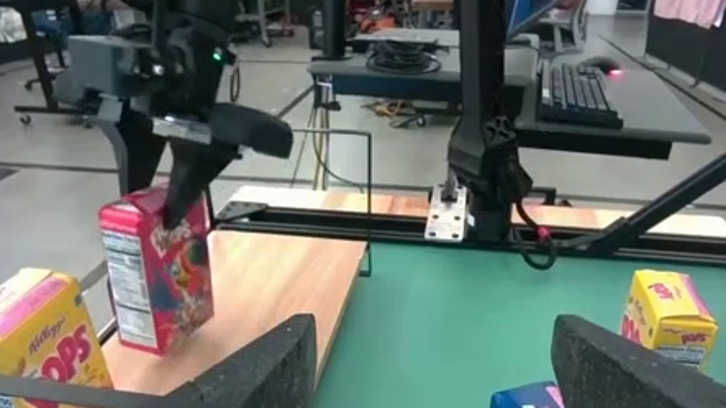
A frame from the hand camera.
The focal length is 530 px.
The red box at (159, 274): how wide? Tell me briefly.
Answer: 8.4 centimeters, roughly.
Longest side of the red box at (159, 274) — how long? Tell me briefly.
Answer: I'd guess 13.4 centimeters.
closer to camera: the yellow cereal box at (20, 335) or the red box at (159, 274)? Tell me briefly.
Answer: Looks like the yellow cereal box.
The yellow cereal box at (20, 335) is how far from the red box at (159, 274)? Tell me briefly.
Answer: They're about 12.7 centimeters apart.
